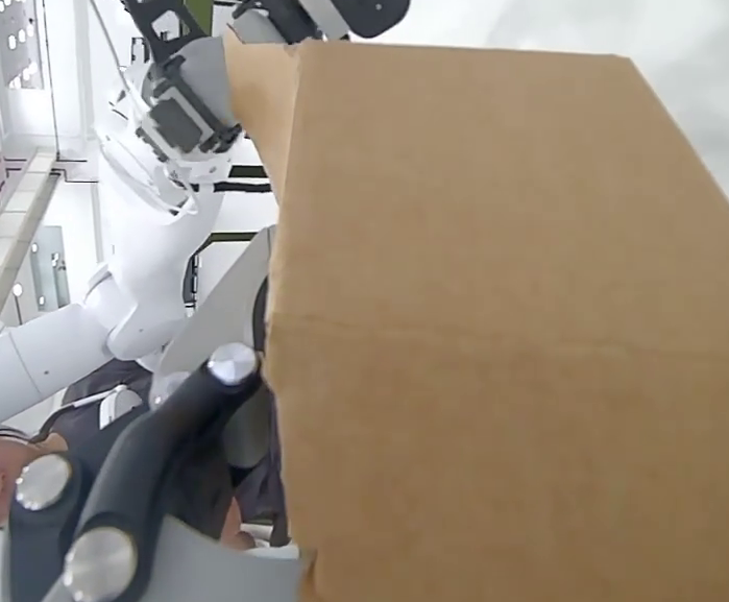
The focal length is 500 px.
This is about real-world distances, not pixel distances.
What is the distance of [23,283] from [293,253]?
637.5cm

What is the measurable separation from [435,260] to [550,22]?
0.934ft

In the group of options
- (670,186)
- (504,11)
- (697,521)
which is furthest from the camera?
(504,11)

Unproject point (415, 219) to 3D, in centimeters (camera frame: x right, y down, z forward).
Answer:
(0.7, -1.2, 7.3)

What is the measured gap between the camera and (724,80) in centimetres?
20.4

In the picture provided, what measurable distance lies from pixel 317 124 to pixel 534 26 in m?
0.275

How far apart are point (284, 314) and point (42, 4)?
6478 millimetres

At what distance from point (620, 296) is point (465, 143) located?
0.034 m

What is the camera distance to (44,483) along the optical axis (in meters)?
0.070

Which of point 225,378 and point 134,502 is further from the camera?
point 225,378

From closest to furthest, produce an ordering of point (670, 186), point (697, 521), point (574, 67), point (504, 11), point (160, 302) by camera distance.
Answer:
1. point (697, 521)
2. point (670, 186)
3. point (574, 67)
4. point (504, 11)
5. point (160, 302)

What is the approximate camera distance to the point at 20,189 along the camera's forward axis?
5.147 meters

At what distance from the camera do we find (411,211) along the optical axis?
7.4 centimetres

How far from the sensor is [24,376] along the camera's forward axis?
0.525 m

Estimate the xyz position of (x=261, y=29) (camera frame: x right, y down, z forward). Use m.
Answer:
(-0.051, -0.133, 0.221)

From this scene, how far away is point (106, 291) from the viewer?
1.811 feet

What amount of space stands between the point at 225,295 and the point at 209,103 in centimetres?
15.3

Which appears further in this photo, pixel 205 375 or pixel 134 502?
pixel 205 375

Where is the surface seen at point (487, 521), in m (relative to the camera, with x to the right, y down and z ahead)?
(0.013, 0.023, 0.058)

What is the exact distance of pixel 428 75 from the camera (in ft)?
0.315

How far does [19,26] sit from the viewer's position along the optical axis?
15.599 ft

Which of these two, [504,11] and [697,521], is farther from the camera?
[504,11]

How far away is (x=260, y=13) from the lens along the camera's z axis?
218 millimetres
